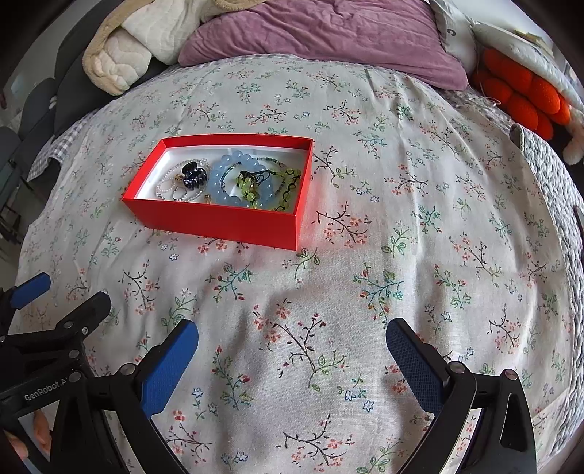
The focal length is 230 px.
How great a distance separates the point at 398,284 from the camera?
18.0cm

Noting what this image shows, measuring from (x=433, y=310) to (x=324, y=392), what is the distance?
4.61 inches

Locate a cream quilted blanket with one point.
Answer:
[112,61]

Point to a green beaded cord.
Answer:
(288, 186)

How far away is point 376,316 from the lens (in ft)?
0.56

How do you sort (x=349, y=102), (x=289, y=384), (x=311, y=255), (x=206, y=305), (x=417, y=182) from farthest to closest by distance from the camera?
(x=349, y=102)
(x=417, y=182)
(x=311, y=255)
(x=206, y=305)
(x=289, y=384)

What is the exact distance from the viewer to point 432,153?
0.816 ft

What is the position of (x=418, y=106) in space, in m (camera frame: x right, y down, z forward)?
(0.209, -0.251, 0.269)

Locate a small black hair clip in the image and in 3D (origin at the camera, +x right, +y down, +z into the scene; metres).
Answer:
[193, 175], at (-0.095, -0.077, 0.189)

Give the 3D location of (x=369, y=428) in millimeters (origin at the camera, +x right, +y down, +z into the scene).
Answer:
(58, 132, 128)

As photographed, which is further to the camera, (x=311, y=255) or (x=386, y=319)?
(x=311, y=255)

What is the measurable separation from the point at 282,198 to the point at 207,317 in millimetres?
117

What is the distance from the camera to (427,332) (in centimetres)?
16.1

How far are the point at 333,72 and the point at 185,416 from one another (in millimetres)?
524

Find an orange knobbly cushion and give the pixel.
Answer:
(522, 91)

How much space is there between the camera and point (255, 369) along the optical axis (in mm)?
157

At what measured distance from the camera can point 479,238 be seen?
199 millimetres

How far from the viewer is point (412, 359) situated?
0.08 metres

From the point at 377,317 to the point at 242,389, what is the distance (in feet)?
0.40

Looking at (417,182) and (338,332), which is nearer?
(338,332)

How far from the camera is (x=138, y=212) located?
0.625 ft

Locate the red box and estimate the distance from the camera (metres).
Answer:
(218, 218), 0.177 metres

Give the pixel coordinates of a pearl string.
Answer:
[166, 184]
